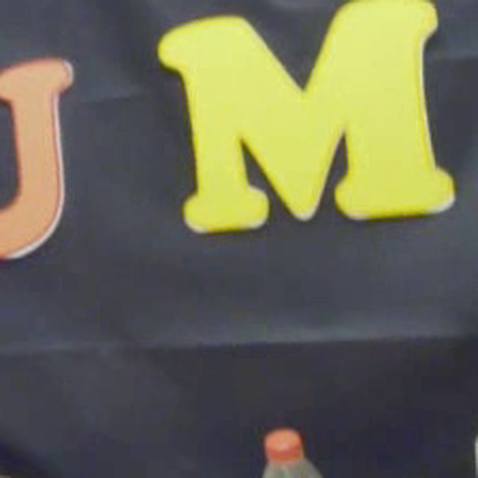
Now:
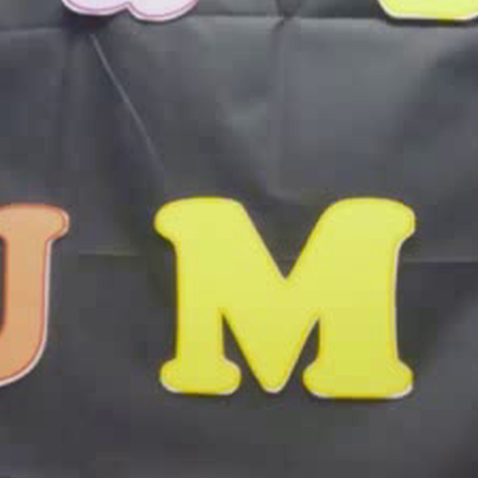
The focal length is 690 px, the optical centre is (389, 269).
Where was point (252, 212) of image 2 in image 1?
[259, 26]
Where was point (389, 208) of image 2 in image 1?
[407, 2]
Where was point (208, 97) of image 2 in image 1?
out of view
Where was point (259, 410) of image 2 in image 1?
[292, 241]
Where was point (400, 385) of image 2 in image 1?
[441, 196]
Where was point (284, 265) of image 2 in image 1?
[300, 77]
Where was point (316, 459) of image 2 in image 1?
[361, 289]
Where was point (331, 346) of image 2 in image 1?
[361, 160]
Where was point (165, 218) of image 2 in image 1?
[169, 47]
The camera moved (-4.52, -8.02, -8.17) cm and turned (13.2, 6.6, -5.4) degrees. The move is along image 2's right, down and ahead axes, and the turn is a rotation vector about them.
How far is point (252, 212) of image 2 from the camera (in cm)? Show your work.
Match in image 1: (259, 26)
Lens distortion: too large to triangulate
Depth by eye ≈ 93.6 cm
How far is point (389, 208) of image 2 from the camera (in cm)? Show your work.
Match in image 1: (407, 2)
Lens distortion: too large to triangulate
Depth by eye ≈ 94.4 cm
